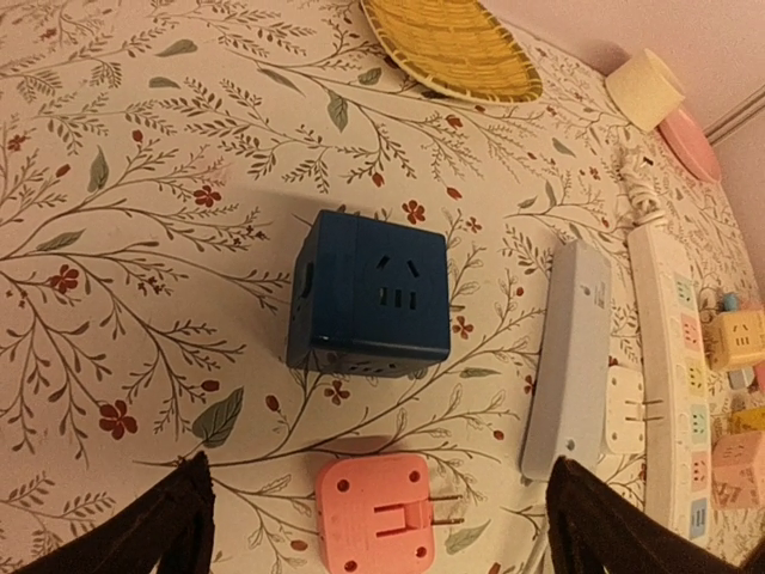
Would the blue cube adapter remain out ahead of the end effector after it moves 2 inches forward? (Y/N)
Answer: Y.
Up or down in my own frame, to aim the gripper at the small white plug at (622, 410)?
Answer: Down.
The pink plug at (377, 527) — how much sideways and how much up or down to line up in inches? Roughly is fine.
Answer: Left 0 inches, then down 3 inches.
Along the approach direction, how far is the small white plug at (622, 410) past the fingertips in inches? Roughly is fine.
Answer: About 5 inches.
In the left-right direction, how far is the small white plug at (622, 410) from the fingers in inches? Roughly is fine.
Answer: Right 7 inches.
